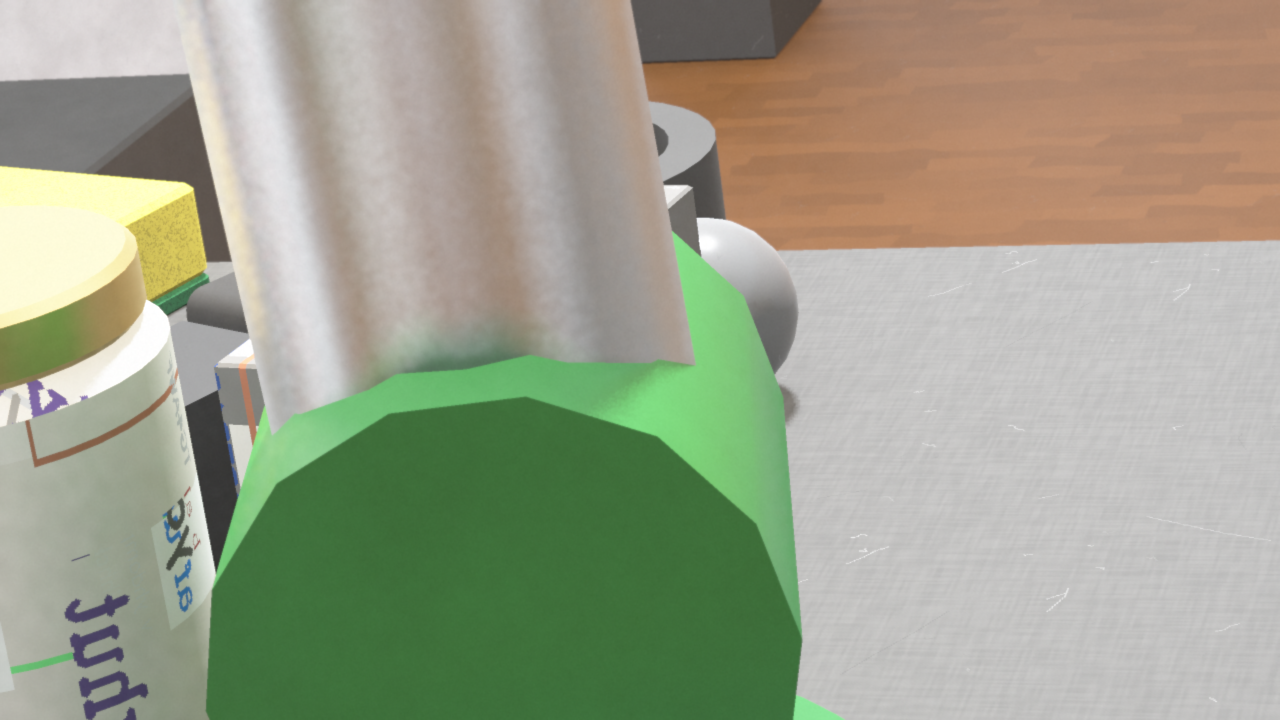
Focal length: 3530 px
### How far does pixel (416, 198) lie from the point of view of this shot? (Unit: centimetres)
57.2

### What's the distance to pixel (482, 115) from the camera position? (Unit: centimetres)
57.0

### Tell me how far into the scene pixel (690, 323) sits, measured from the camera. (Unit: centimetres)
63.4

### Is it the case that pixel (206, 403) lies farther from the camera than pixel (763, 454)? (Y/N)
Y.

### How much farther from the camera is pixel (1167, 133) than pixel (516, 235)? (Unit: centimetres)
285.4

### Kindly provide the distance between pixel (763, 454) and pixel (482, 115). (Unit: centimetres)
8.8

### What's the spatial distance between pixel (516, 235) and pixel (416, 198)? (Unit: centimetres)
1.8

